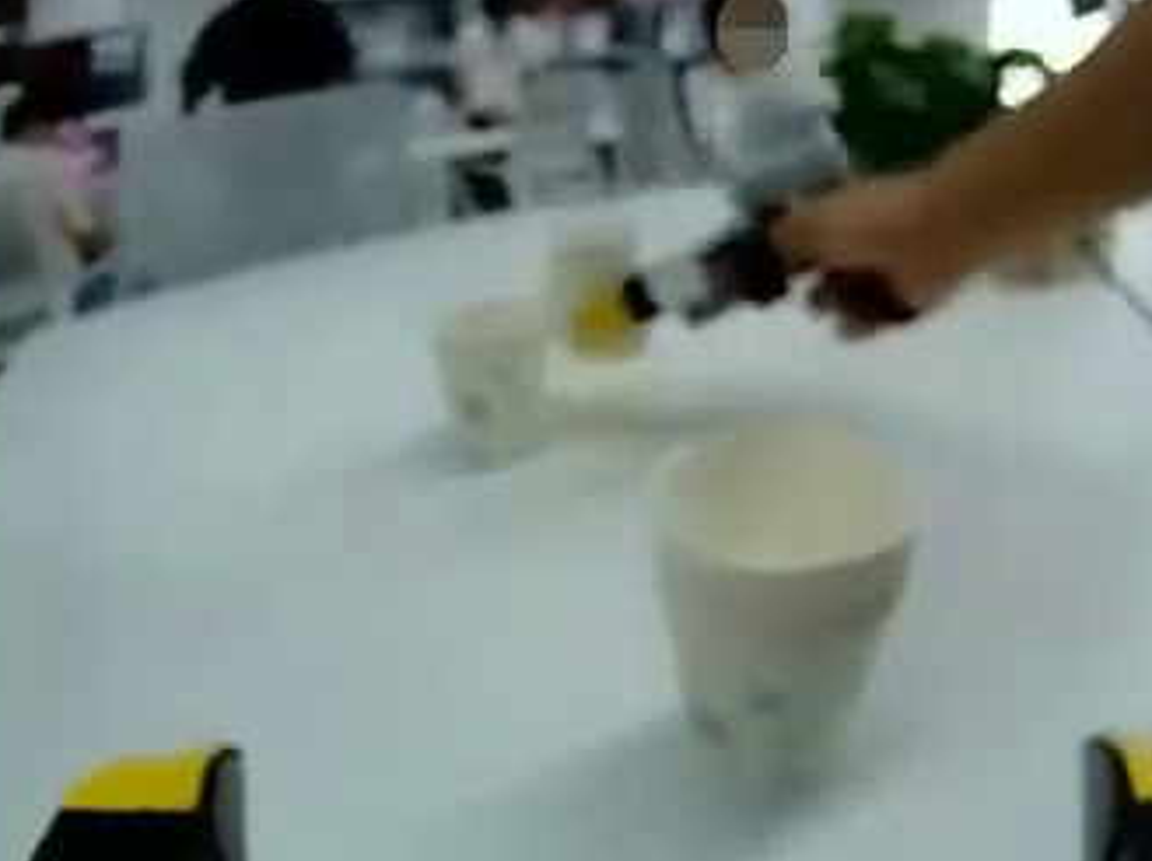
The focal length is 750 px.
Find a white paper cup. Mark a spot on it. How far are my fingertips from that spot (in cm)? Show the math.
Where the fingertips would meet: at (629, 719), depth ≈ 12.4 cm
White paper cup: at (789, 537), depth ≈ 18.5 cm
Forward = object depth - fingertip depth = 18.5 - 12.4 = 6.1 cm
Right of the fingertips ≈ 3.9 cm
Down from the fingertips ≈ -2.4 cm
Total distance = √(forward² + right² + down²) = √(6.1² + 3.9² + (-2.4)²) = 7.6 cm
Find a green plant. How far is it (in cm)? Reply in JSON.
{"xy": [912, 96], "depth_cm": 69.8}
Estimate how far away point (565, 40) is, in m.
5.030
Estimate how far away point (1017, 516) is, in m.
0.363
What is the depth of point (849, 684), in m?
0.195
